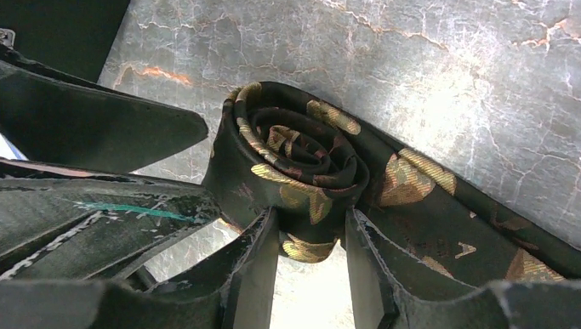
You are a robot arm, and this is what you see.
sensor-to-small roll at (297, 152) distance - 5.6 in
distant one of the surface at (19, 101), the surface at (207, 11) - the surface at (207, 11)
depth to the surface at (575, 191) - 4.6 in
